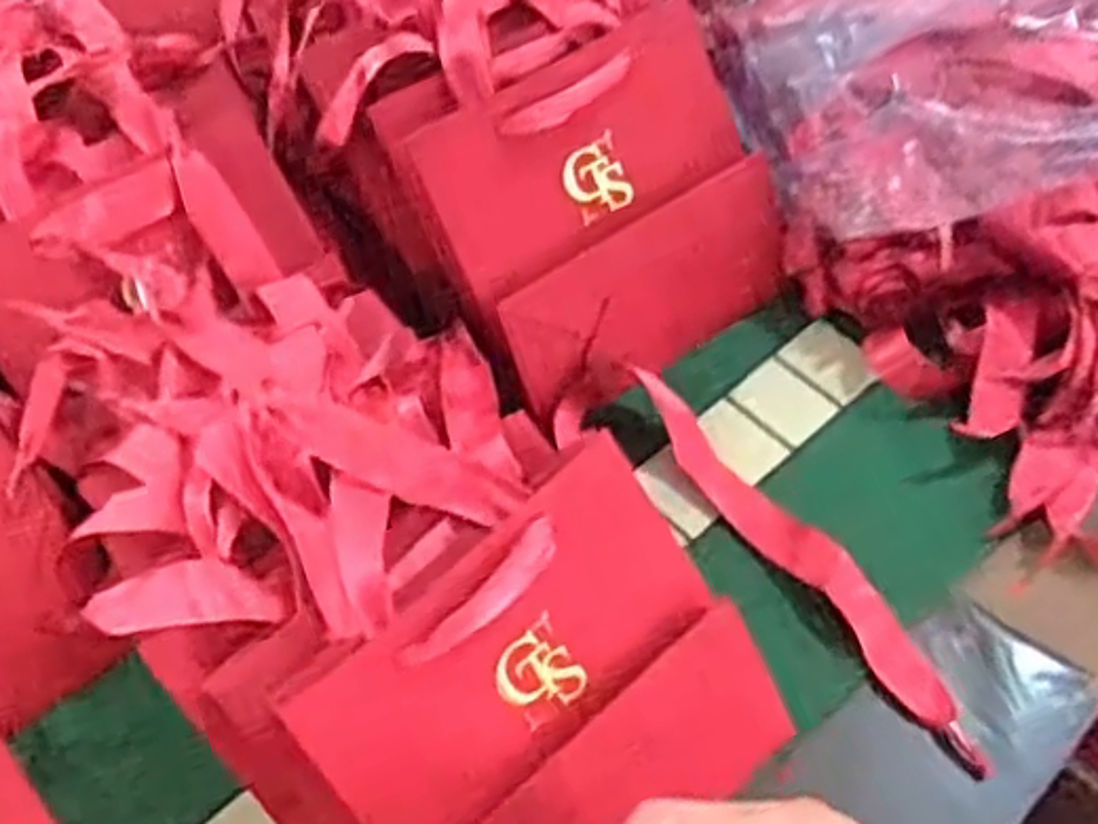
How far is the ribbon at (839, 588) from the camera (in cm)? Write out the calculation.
Edge pixels: (630, 371), (959, 719)
Physical size ≈ 19.0 cm
Size in pixels = √((959 − 630)² + (719 − 371)²) = 479 px
Focal length ≈ 1180 px
Distance from the camera = focal length × physical size ÷ size in pixels = 1180 × 19.0 ÷ 479 = 46.8 cm
